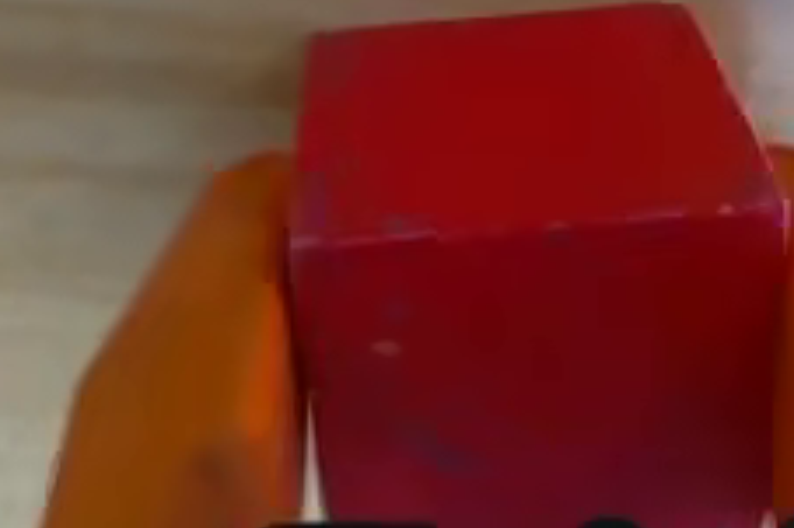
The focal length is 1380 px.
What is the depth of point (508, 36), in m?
0.140
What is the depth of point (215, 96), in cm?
14.7
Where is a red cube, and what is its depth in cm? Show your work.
Location: (533, 211)
Opposite edges: (290, 310), (785, 266)
Apparent span = √((785 − 290)² + (310 − 266)²) = 497 px
True span ≈ 4.1 cm
Depth = focal length × true span / apparent span = 1380 × 4.1 / 497 = 11.4 cm
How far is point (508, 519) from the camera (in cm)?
12.5
